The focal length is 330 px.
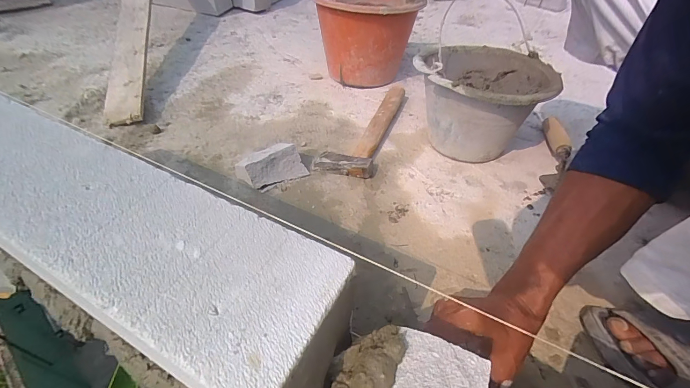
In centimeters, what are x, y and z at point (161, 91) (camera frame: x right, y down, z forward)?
(-48.0, -26.9, 86.1)

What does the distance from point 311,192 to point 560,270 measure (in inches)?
15.42

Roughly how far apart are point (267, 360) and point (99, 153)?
238 millimetres

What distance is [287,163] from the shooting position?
0.61 meters

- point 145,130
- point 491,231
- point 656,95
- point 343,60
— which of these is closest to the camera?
point 656,95

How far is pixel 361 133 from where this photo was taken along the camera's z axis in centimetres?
72.8

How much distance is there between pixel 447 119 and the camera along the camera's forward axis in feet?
1.99

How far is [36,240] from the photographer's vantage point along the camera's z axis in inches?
8.59

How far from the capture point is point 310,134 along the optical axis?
2.402 ft

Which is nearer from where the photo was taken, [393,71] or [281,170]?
[281,170]

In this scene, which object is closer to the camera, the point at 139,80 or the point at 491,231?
the point at 491,231

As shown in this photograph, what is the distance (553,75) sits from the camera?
582 mm

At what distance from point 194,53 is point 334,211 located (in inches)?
32.58

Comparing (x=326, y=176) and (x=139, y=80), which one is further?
(x=139, y=80)

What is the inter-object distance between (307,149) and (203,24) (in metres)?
0.91

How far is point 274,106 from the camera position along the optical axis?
82.2 centimetres

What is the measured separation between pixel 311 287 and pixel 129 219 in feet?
0.47

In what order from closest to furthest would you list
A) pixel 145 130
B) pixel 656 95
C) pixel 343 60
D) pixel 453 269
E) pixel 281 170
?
pixel 656 95 < pixel 453 269 < pixel 281 170 < pixel 145 130 < pixel 343 60

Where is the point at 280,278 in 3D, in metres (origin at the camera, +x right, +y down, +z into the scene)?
(-0.039, 0.051, 0.201)

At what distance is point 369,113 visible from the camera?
803 mm

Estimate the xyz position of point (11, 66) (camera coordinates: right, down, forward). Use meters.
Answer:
(-0.983, -0.377, 0.971)

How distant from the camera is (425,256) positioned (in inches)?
19.37

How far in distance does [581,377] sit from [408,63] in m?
0.89
